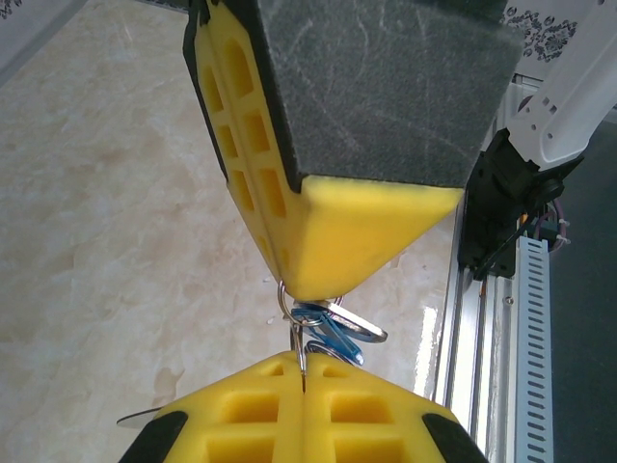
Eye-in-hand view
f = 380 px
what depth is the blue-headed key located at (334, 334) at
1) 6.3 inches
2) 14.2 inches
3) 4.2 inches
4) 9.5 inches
3)
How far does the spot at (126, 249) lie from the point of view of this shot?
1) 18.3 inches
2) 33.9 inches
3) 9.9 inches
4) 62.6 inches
1)
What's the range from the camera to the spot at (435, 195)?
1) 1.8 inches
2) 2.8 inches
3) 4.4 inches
2)
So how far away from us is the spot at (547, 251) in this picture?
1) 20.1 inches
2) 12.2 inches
1)
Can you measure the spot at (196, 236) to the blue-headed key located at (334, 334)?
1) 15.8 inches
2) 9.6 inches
1)
